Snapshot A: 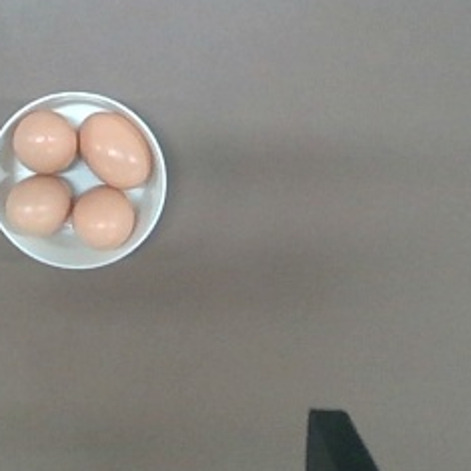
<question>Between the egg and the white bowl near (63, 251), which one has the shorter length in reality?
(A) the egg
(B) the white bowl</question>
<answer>(A) the egg</answer>
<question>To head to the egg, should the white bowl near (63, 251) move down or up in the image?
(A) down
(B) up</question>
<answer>(B) up</answer>
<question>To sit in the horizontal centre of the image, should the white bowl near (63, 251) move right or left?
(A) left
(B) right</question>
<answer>(B) right</answer>
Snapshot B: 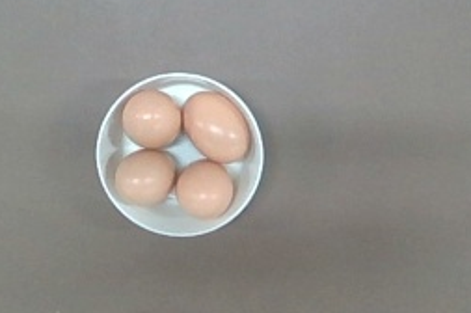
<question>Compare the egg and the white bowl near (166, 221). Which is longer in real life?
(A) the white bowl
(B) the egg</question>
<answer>(A) the white bowl</answer>
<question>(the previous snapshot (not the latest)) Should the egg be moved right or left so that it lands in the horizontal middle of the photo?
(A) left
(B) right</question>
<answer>(B) right</answer>
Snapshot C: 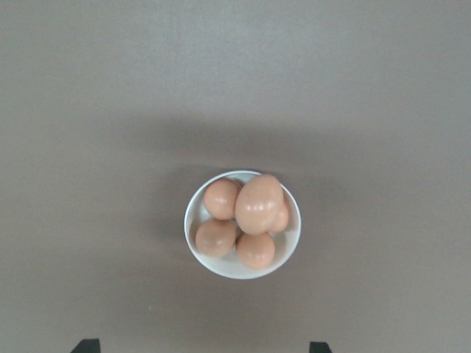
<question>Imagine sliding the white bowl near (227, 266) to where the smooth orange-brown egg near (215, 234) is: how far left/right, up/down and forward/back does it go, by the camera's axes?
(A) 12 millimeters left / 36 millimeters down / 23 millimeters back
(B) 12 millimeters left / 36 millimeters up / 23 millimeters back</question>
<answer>(B) 12 millimeters left / 36 millimeters up / 23 millimeters back</answer>
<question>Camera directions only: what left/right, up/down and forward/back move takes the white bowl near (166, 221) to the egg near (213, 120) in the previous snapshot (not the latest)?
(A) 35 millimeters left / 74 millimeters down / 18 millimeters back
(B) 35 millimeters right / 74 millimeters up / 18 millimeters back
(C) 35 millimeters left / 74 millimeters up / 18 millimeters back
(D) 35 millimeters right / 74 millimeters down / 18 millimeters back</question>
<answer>(B) 35 millimeters right / 74 millimeters up / 18 millimeters back</answer>
